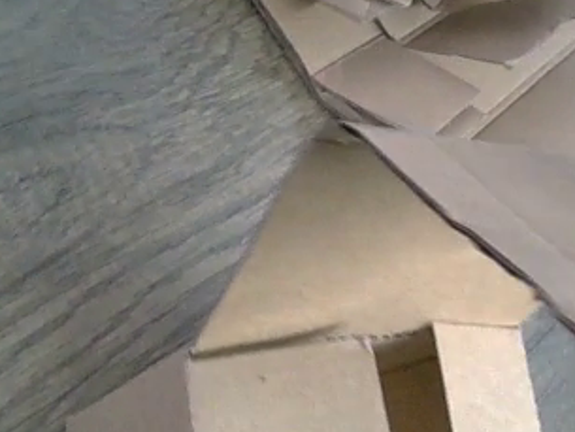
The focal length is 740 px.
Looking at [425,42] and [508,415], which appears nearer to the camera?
[508,415]

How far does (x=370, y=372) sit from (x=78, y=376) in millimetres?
126

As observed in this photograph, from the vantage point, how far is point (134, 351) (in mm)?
260

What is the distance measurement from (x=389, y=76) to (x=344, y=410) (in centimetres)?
21.3

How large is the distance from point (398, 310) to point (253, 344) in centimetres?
3.6

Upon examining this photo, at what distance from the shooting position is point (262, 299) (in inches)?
5.75

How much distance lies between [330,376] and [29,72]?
175 millimetres

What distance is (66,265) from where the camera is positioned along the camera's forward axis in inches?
10.13

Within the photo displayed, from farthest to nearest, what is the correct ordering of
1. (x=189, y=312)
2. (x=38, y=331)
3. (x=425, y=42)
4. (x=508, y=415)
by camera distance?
1. (x=425, y=42)
2. (x=189, y=312)
3. (x=38, y=331)
4. (x=508, y=415)

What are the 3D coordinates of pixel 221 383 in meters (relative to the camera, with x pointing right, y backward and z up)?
(-0.014, -0.151, -0.035)

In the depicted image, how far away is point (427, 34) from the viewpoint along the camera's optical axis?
365mm

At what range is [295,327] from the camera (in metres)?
0.157

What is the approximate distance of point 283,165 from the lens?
1.038ft

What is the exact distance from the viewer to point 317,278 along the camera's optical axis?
0.478ft

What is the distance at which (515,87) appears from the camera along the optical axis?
401 mm

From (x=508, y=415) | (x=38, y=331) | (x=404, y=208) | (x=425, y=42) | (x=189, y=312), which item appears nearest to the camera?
(x=404, y=208)

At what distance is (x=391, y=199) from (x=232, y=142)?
0.180 metres

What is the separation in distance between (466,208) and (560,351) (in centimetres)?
30.6

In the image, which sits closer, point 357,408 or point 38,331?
point 357,408

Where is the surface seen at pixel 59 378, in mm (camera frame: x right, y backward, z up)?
(-75, -245, -54)

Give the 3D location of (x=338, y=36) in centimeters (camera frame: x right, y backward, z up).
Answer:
(2.4, -34.3, 8.1)

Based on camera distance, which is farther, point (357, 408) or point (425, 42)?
point (425, 42)

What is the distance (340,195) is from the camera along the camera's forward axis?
12.9cm
